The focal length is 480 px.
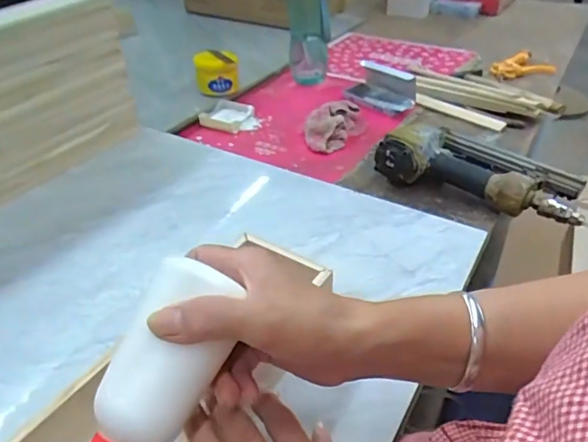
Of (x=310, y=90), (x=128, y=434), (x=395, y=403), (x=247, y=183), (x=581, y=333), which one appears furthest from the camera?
(x=310, y=90)

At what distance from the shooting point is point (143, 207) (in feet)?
2.000

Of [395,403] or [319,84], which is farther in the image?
[319,84]

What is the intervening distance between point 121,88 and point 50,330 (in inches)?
16.29

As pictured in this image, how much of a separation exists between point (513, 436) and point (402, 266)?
0.315m

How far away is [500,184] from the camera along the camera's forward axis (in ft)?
1.895

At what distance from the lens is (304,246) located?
55.0 centimetres

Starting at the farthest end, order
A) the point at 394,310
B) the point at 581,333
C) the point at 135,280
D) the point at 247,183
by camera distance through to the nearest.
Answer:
the point at 247,183, the point at 135,280, the point at 394,310, the point at 581,333

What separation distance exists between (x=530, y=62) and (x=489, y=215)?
1.936ft

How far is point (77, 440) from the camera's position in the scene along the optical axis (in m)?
0.358

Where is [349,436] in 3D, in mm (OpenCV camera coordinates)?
(43, 168, 377)

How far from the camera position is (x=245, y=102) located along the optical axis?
87.9cm

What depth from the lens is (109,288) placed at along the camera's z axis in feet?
1.619

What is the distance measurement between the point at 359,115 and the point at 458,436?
1.784 ft

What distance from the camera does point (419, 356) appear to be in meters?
0.287

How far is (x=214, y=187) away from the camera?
65.3 centimetres

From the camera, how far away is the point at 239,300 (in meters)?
0.262

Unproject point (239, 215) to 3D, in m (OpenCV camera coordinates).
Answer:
(-0.067, -0.007, 0.593)

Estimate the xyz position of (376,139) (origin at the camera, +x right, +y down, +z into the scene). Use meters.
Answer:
(0.137, -0.135, 0.796)

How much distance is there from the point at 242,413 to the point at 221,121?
59.7 cm

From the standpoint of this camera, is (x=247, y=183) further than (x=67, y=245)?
Yes

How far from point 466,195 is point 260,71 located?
0.831 m

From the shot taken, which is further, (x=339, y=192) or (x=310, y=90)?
(x=310, y=90)
